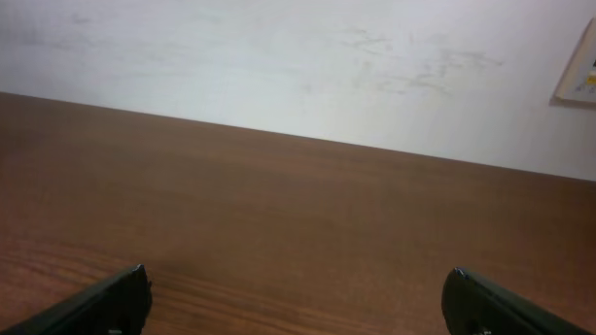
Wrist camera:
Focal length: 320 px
Tell which is farther away: point (x=147, y=154) or point (x=134, y=301).
[A] point (x=134, y=301)
[B] point (x=147, y=154)
-> B
The white wall at (x=279, y=59): less than 80 centimetres from camera?
[A] Yes
[B] No
-> A
Please estimate how far the white wall at (x=279, y=59) lies from point (x=134, y=301).
[A] 156.6 centimetres
[B] 111.6 centimetres
[C] 79.5 centimetres
[D] 56.7 centimetres
-> D
I need to know if point (x=187, y=278) is closer than 67 centimetres to the camera.
[A] No
[B] Yes
-> B
